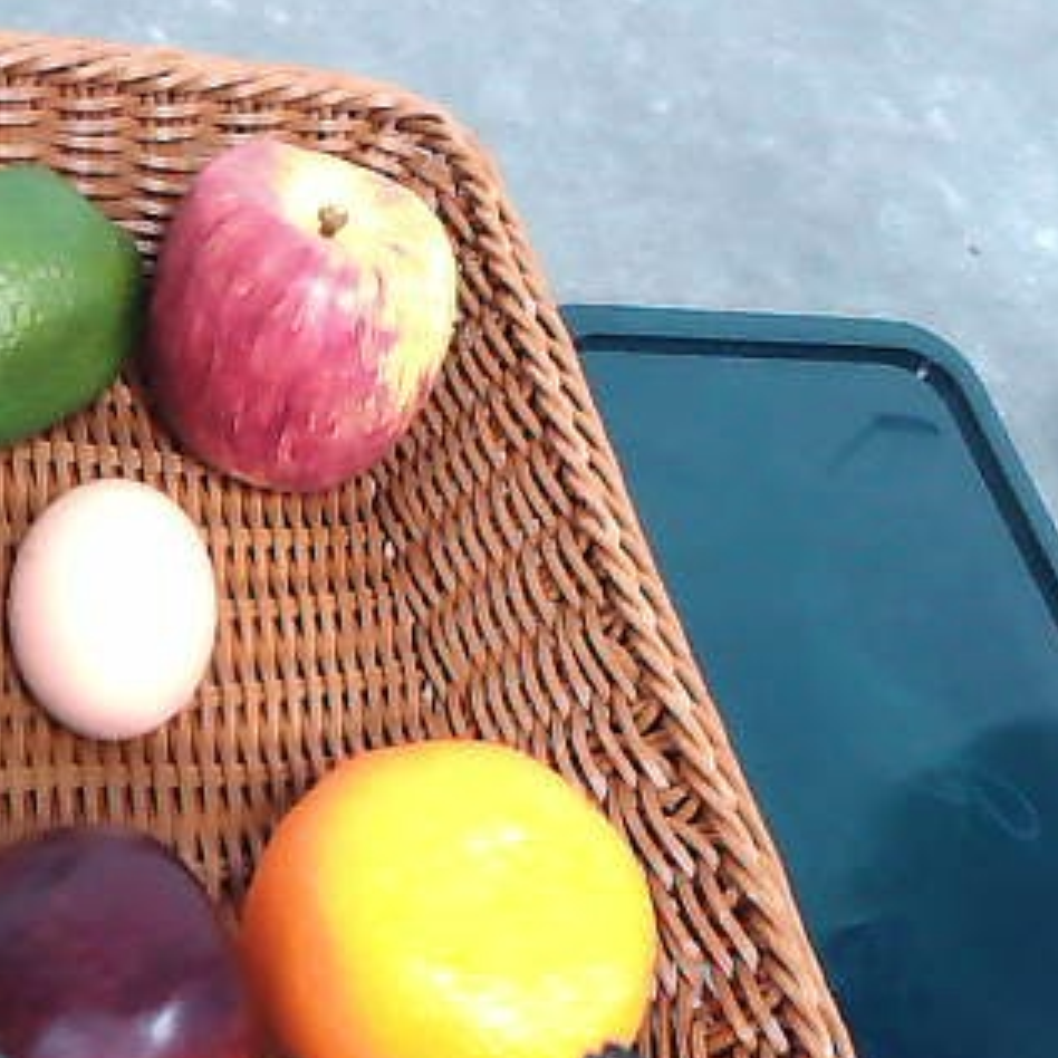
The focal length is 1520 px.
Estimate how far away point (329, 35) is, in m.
0.510
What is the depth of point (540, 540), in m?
0.350
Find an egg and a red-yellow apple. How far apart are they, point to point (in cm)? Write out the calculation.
Egg: at (112, 607), depth ≈ 30.9 cm
Red-yellow apple: at (306, 289), depth ≈ 32.9 cm
Gap across the image ≈ 8.1 cm
Depth gap = 32.9 − 30.9 = 2.0 cm
Distance = √(gap across the image² + depth gap²) = √(8.1² + 2.0²) = 8.3 cm
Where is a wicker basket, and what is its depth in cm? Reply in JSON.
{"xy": [470, 590], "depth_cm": 36.4}
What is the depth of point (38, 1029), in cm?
23.8
